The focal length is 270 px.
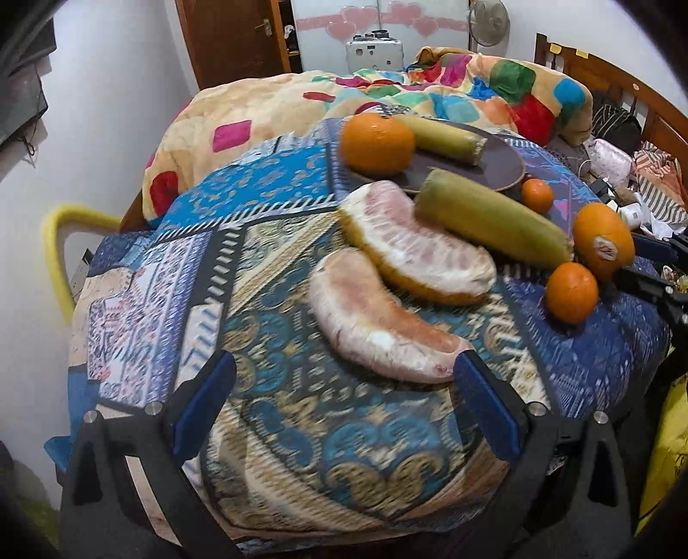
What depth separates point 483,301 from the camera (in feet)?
0.470

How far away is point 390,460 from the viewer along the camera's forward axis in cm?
9.4

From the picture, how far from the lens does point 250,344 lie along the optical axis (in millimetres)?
146

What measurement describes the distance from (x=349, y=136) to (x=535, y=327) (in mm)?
197

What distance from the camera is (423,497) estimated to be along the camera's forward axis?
0.081m

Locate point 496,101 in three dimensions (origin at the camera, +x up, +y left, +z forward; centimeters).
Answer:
(44.4, -38.4, 47.4)

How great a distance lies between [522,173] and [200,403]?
0.276m

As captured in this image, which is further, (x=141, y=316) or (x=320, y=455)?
(x=141, y=316)

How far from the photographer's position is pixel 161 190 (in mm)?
497

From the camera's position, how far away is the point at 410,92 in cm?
52.2

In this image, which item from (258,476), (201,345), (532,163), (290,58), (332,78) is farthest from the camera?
(290,58)

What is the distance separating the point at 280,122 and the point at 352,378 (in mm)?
518

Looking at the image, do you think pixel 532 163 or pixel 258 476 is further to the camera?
pixel 532 163

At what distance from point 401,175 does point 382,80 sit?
815mm

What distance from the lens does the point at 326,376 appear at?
12.8cm

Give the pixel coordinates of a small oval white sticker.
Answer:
[604,247]

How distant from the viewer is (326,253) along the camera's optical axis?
18.4cm

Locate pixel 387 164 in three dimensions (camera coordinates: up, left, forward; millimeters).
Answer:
(93, -35, 202)
